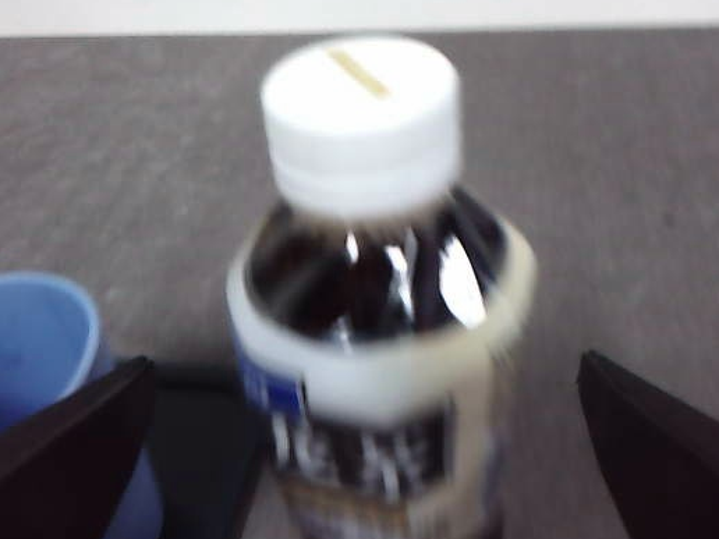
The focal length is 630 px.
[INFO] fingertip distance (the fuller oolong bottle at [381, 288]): 2.7 centimetres
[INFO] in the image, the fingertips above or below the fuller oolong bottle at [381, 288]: below
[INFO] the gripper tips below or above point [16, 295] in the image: below
